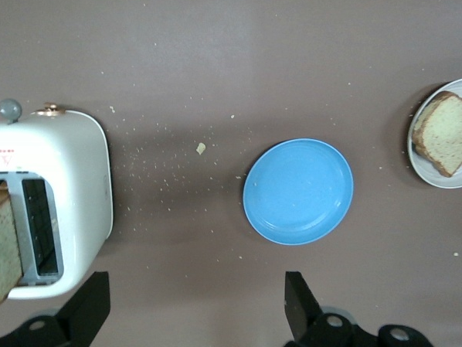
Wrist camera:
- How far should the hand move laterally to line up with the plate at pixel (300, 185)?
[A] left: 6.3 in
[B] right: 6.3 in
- [B]
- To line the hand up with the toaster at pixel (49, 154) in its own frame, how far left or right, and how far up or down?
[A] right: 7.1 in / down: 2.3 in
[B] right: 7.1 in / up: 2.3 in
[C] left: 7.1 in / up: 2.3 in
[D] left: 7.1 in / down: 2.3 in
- [C]
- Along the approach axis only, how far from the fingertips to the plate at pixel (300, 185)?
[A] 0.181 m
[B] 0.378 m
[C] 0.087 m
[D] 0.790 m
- [B]
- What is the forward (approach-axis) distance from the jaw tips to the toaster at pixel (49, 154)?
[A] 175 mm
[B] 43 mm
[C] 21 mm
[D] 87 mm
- [A]
